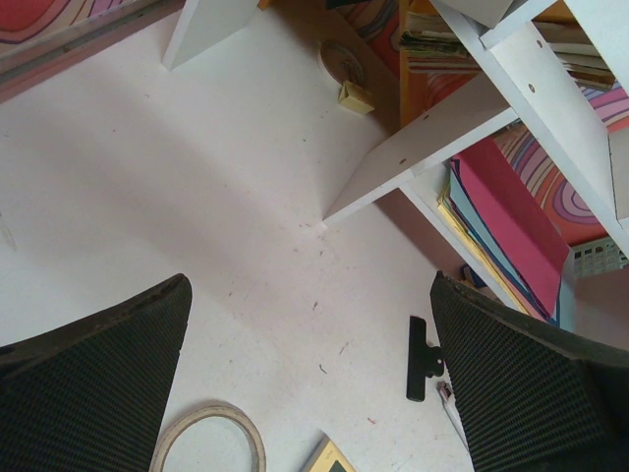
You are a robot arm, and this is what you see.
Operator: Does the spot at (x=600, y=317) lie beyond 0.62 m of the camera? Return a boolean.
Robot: false
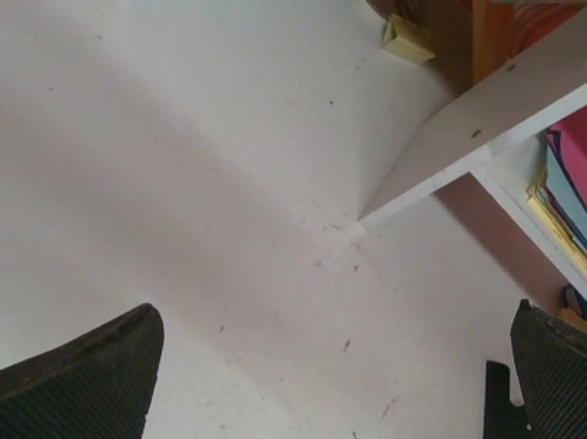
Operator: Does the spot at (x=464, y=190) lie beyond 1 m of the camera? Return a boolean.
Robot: false
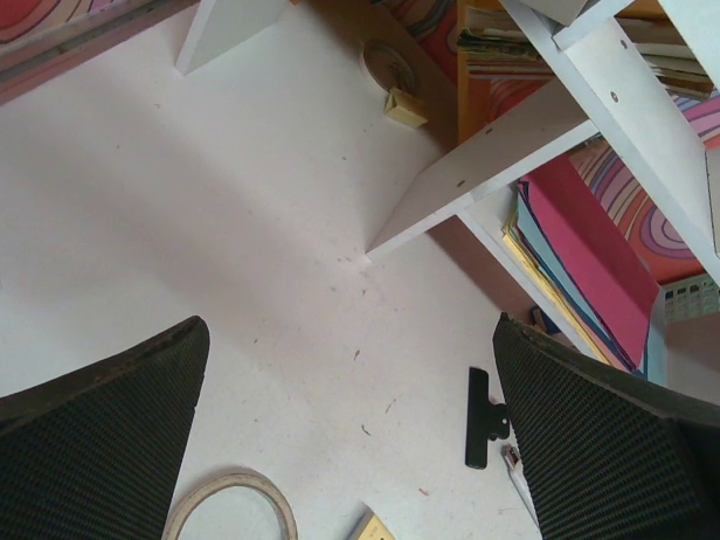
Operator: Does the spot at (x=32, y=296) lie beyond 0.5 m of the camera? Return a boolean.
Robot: false
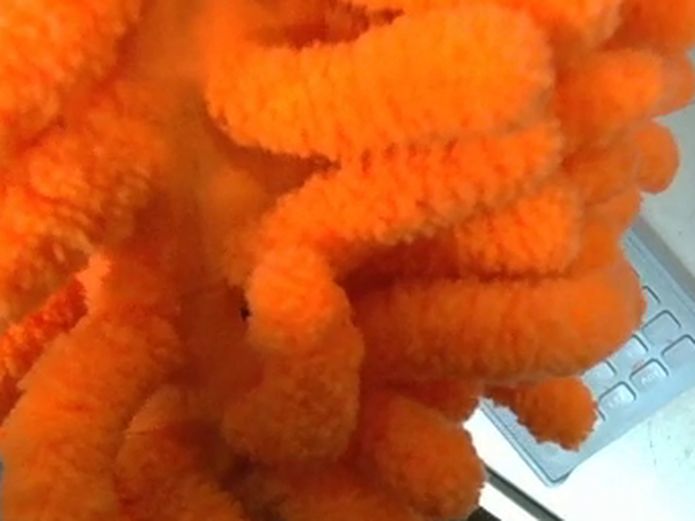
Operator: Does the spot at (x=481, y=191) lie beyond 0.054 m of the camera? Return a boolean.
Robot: true
